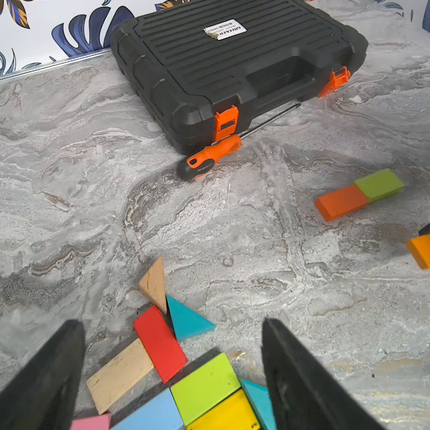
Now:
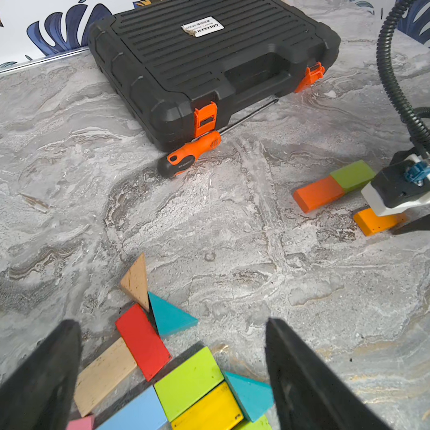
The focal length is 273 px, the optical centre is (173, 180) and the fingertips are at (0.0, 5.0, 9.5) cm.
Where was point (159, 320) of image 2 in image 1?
[176, 323]
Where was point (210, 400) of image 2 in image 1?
[226, 407]
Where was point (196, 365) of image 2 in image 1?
[212, 370]
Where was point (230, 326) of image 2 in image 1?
[247, 333]
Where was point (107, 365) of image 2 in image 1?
[124, 365]
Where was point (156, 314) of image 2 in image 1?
[173, 317]
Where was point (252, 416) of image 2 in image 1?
[269, 426]
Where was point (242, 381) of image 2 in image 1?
[259, 390]
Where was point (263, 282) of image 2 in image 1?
[282, 290]
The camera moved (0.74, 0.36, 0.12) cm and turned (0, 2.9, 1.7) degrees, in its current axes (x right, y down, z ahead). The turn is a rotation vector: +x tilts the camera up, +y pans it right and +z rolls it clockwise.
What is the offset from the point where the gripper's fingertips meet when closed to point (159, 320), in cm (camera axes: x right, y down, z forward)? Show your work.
Same point in image 1: (176, 323)
Lens distortion: small
With the camera's turn undone = (176, 323) rotated by (0, -2.9, -1.7) degrees = (166, 323)
Disparity in x = 166 − 159 = 7 px, too small to triangulate
Depth by eye ≈ 27.8 cm
Right of the camera ≈ -1.4 cm
Down from the camera ≈ 13.4 cm
From the fingertips = (right, down, depth) − fingertips = (-1.4, 13.4, 27.8) − (0.0, 5.0, 9.5) = (-1.4, 8.4, 18.3) cm
Would closing now pinch that exact spot? no
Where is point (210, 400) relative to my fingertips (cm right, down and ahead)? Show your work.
Same point in image 1: (226, 407)
Lens distortion: small
With the camera's turn undone = (226, 407) rotated by (0, -2.9, -1.7) degrees = (218, 403)
Disparity in x = 218 − 210 = 8 px, too small to triangulate
Depth by eye ≈ 24.8 cm
Right of the camera ≈ 3.4 cm
Down from the camera ≈ 18.8 cm
From the fingertips = (right, down, depth) − fingertips = (3.4, 18.8, 24.8) − (0.0, 5.0, 9.5) = (3.4, 13.8, 15.3) cm
Would closing now pinch that exact spot? no
